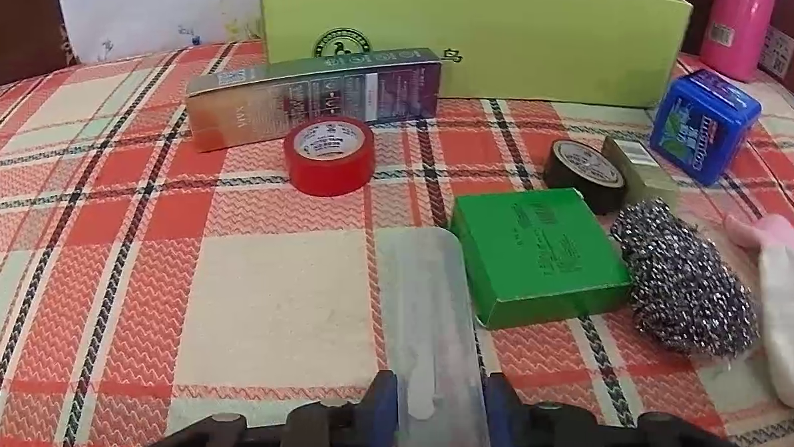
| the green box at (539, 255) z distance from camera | 0.19 m |
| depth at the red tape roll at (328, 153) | 0.23 m |
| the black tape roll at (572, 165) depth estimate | 0.24 m |
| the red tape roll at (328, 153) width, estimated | 0.04 m |
